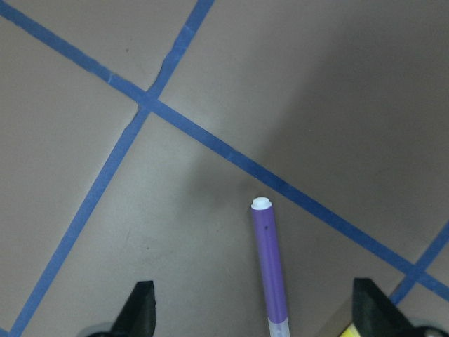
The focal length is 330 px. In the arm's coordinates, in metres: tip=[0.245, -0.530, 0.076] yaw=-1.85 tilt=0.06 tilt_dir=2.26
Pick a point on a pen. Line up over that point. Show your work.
Pen: at (271, 267)
Spot straight below the gripper: (247, 225)
Gap right in the image: about 0.018 m
Gap up in the image: about -0.029 m
Image right, in the arm's axes = (cos(yaw), sin(yaw)) = (cos(-1.85), sin(-1.85)) = (-0.276, -0.961)
Image up, in the arm's axes = (-sin(yaw), cos(yaw)) = (0.961, -0.276)
Move = gap right * image right + gap up * image up = 0.018 * (-0.276, -0.961) + (-0.029) * (0.961, -0.276) = (-0.033, -0.009) m
Goal = tip + move = (0.245, -0.530) + (-0.033, -0.009) = (0.212, -0.539) m
Length of the move = sqrt((-0.033)^2 + (-0.009)^2) = 0.034 m
Lined up before moving (within 0.02 m)? 0.034 >= 0.02, so no
